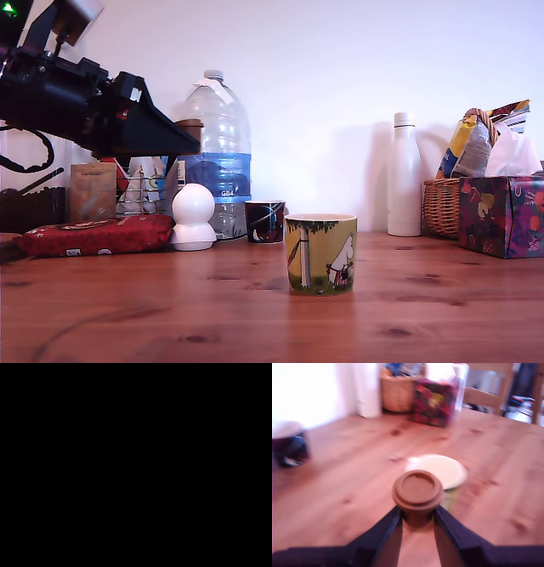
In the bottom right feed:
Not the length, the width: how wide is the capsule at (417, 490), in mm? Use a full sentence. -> The width of the capsule at (417, 490) is 28mm.
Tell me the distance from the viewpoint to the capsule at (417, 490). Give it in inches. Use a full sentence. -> The distance from the camera to the capsule at (417, 490) is 4.4in.
